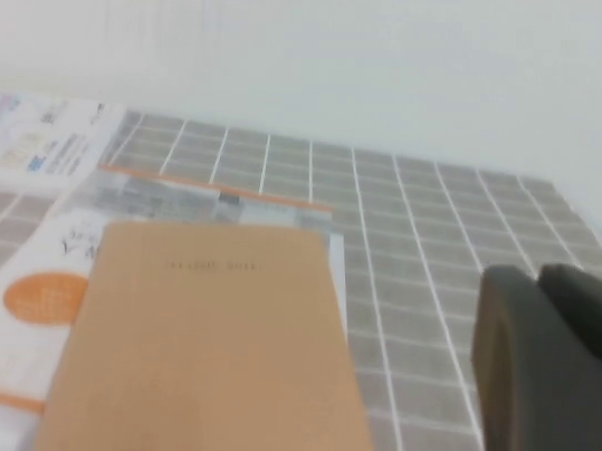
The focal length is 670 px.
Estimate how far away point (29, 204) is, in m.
0.538
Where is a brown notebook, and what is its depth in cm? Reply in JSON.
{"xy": [206, 345], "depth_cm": 33.3}
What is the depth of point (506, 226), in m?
0.650
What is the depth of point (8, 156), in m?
0.593
